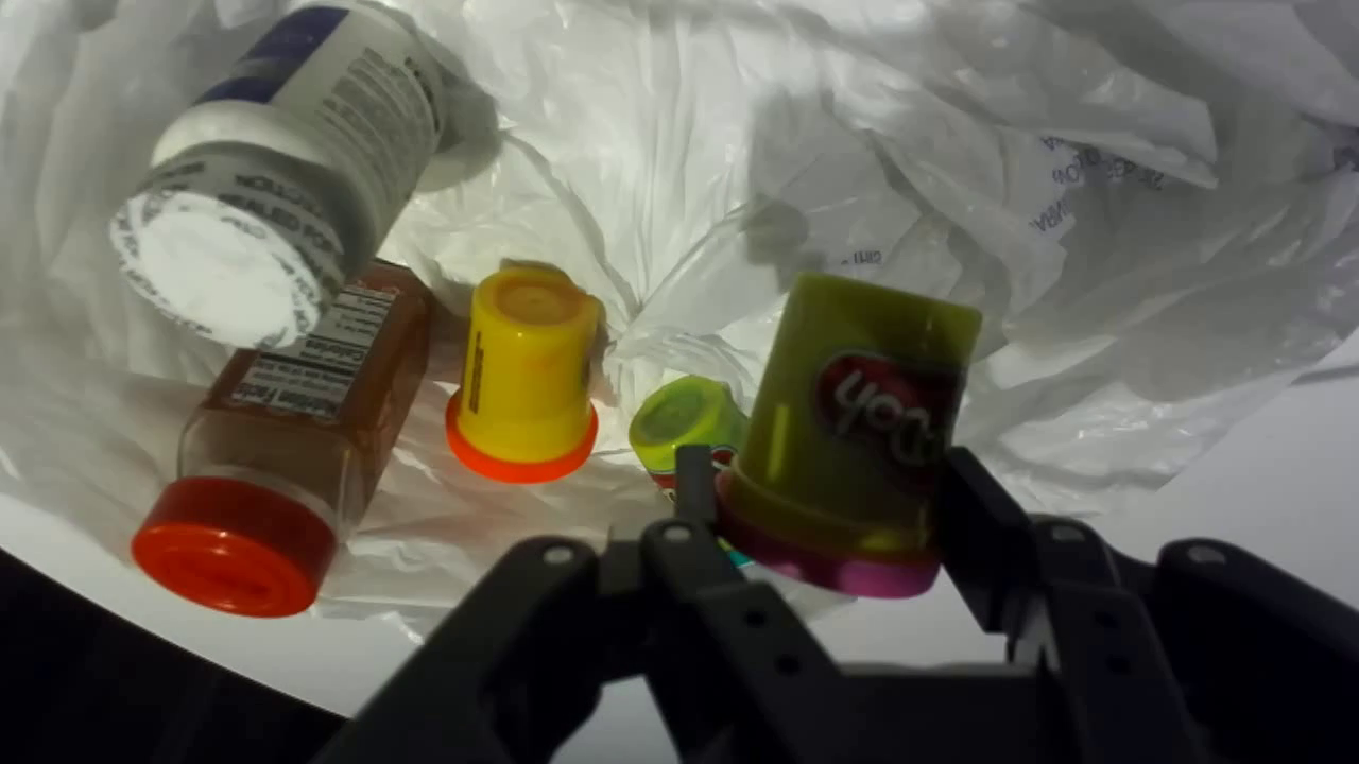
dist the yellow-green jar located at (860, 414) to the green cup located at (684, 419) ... 12.3 cm
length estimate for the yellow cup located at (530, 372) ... 7.1 cm
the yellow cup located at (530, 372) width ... 3.9 cm
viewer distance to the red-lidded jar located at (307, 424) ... 20.7 cm
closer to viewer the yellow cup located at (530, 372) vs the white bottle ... the white bottle
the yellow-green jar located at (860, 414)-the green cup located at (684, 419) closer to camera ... the yellow-green jar
